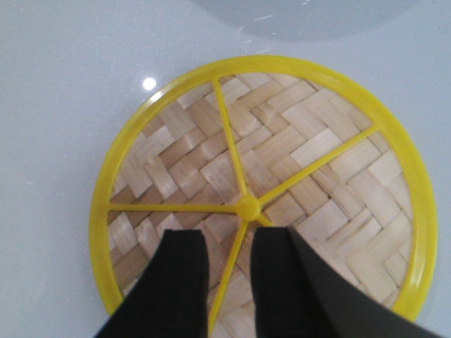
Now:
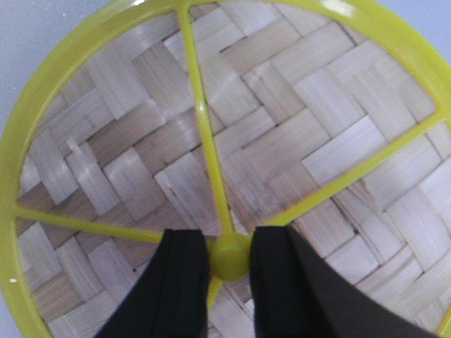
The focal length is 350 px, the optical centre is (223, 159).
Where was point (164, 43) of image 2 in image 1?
[205, 98]
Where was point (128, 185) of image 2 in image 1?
[184, 177]
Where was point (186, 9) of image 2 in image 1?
[217, 79]
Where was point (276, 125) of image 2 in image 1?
[272, 135]
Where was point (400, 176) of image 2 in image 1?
[354, 162]
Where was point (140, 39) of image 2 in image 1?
[191, 97]
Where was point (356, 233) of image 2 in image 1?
[329, 198]
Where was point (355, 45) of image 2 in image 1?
[316, 90]
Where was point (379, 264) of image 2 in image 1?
[348, 219]
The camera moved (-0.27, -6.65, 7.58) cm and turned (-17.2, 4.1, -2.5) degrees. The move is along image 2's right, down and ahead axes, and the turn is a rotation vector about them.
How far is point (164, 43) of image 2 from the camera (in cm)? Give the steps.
In image 1: (205, 98)
Lens distortion: small
With the camera's turn undone = (205, 98) rotated by (17.2, -4.1, 2.5) degrees = (182, -22)
Shift in y = -22 - 43 = -65 px
Pixels from centre = -22 - 159 = -181 px
Depth = (focal length · move down - pixels from centre · move ahead) / shift = (350 · (-6.65) - (-181) · 7.58) / (-65) = (-2327.5 - (-1371.98)) / (-65) = -955.52 / (-65) = 14.7 cm
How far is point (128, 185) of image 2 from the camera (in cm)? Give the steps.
In image 1: (184, 177)
Lens distortion: small
With the camera's turn undone = (184, 177) rotated by (17.2, -4.1, 2.5) degrees = (158, 67)
Shift in y = 67 - 185 = -118 px
Pixels from centre = 67 - 159 = -92 px
Depth = (focal length · move down - pixels from centre · move ahead) / shift = (350 · (-6.65) - (-92) · 7.58) / (-118) = (-2327.5 - (-697.36)) / (-118) = -1630.14 / (-118) = 13.8 cm
